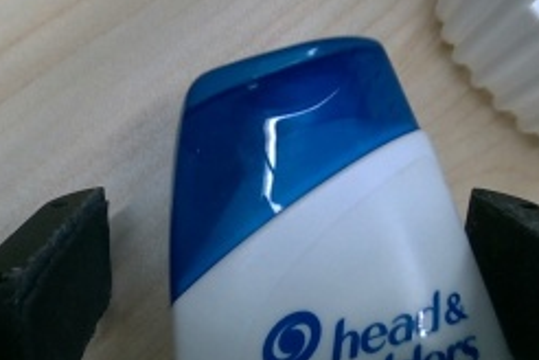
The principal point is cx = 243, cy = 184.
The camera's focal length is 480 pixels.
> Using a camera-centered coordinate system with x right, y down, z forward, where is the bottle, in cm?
1.5, 2.5, 7.3
